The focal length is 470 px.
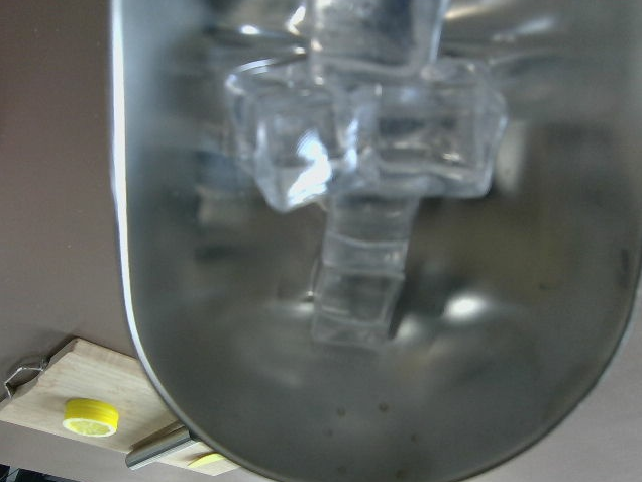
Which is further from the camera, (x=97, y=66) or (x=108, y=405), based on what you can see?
(x=108, y=405)

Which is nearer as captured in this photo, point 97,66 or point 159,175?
point 159,175

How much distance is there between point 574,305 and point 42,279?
391 mm

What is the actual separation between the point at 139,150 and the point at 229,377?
0.11 m

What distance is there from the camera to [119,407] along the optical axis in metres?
0.54

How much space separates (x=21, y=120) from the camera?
0.27 metres

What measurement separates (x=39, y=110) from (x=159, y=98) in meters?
0.11

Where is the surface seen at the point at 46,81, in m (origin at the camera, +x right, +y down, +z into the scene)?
(-0.150, -0.087, 0.255)

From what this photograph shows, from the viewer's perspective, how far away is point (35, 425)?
579 mm

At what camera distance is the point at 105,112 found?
269 millimetres

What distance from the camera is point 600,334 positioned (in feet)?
0.79

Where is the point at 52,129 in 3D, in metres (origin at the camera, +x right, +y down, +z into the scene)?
(-0.159, -0.066, 0.278)

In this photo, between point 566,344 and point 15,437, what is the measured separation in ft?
2.43

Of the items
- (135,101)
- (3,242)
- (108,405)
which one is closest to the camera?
(135,101)

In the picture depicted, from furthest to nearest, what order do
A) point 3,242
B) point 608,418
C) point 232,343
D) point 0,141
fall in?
point 608,418, point 3,242, point 0,141, point 232,343

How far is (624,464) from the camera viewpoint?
70.7 centimetres

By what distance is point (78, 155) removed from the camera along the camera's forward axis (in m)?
0.29

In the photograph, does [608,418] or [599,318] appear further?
[608,418]

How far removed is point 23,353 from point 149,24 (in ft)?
1.40

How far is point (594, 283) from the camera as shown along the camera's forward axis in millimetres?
246

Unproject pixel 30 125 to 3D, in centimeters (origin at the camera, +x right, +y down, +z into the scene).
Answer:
(-17.2, -6.8, 27.6)

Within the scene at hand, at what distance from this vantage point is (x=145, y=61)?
0.647 feet

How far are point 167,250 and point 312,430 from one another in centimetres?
10.3
